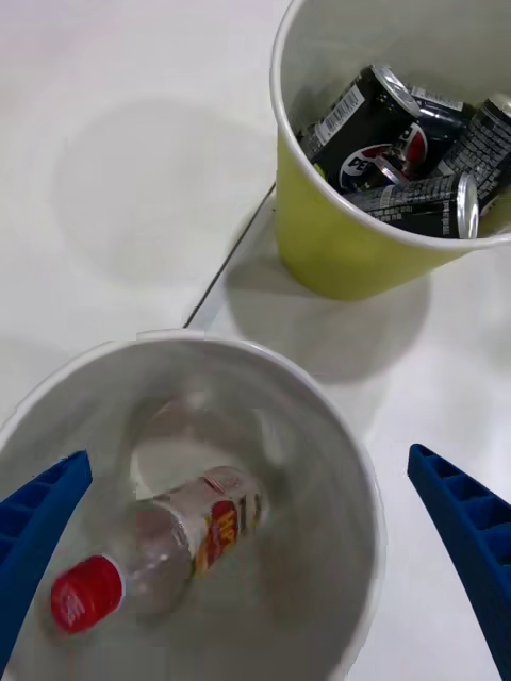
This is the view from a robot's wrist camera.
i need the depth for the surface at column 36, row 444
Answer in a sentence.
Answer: Relative to the camera, the surface at column 36, row 444 sits at a depth of 23 cm.
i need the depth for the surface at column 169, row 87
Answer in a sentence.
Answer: Relative to the camera, the surface at column 169, row 87 sits at a depth of 49 cm.
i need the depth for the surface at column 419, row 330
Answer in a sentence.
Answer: Relative to the camera, the surface at column 419, row 330 sits at a depth of 46 cm.
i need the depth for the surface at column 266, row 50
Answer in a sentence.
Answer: Relative to the camera, the surface at column 266, row 50 sits at a depth of 51 cm.
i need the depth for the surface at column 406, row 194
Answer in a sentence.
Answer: Relative to the camera, the surface at column 406, row 194 sits at a depth of 29 cm.
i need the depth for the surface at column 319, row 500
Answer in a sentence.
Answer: Relative to the camera, the surface at column 319, row 500 sits at a depth of 28 cm.
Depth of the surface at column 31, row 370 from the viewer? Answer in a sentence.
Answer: In this image, the depth of the surface at column 31, row 370 is roughly 43 cm.
